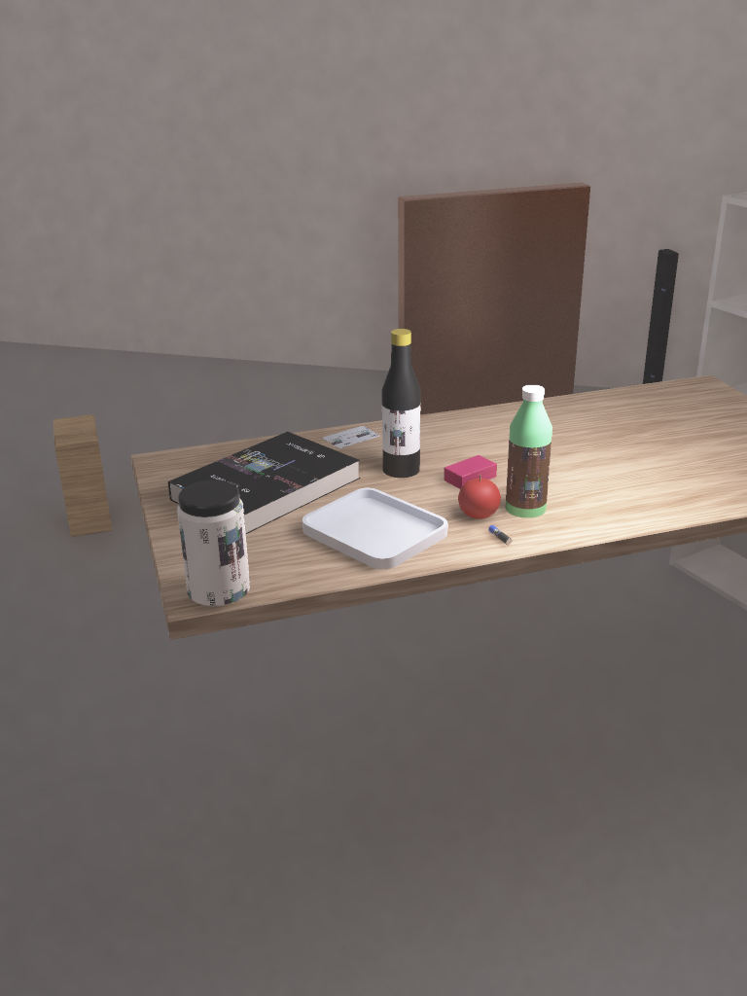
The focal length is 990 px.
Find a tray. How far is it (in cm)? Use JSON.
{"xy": [374, 527], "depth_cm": 143.1}
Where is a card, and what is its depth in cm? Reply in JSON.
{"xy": [350, 437], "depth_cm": 171.6}
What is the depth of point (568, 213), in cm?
316.7
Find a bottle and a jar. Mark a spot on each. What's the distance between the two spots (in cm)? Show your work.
Bottle: at (529, 456), depth ≈ 140.9 cm
Jar: at (213, 543), depth ≈ 121.3 cm
Offset across the image ≈ 43.2 cm
Depth offset = 140.9 - 121.3 = 19.6 cm
Total distance = √(offset across the image² + depth offset²) = √(43.2² + 19.6²) = 47.4 cm
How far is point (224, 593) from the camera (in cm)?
124.9
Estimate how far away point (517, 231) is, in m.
3.142
